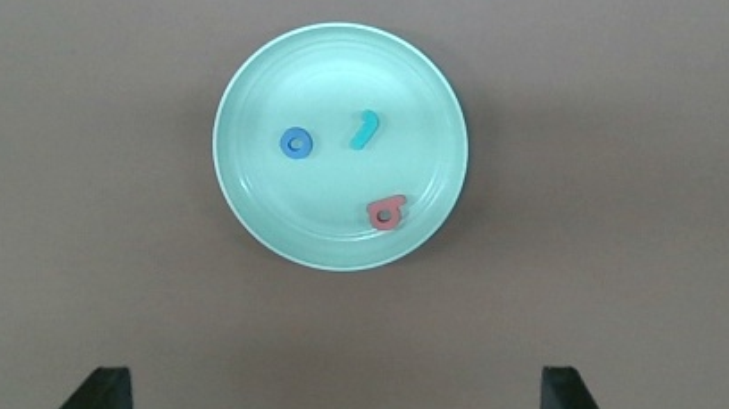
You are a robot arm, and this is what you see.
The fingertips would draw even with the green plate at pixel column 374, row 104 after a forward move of 0.392 meters.
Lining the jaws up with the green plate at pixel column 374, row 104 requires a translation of 0.003 meters to the right and 0.041 meters up.
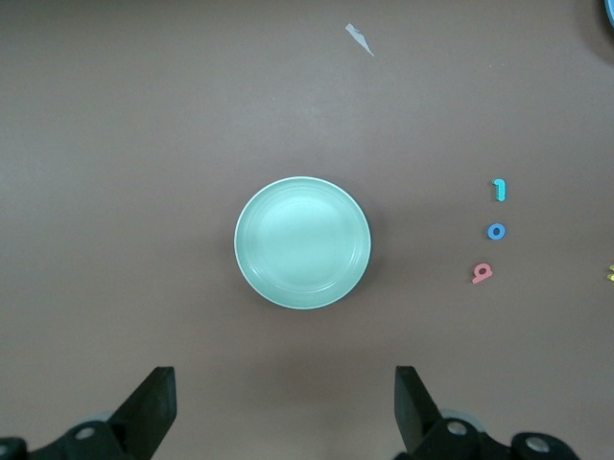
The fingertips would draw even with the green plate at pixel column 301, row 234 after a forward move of 0.399 meters.
